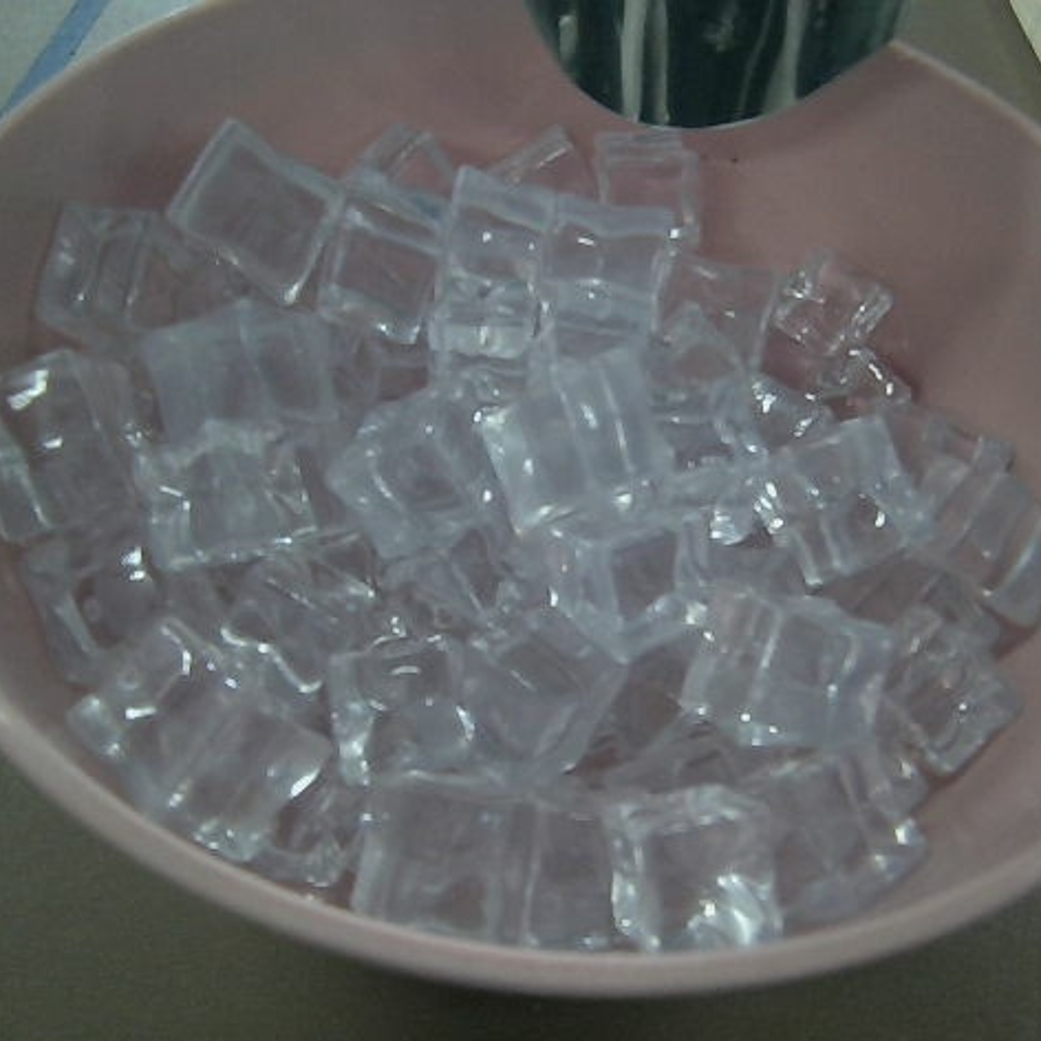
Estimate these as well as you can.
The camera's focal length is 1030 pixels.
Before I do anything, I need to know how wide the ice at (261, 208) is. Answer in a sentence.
In reality, the ice at (261, 208) is 2.7 centimetres wide.
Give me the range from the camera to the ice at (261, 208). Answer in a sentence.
The distance from the camera to the ice at (261, 208) is 19.2 centimetres.
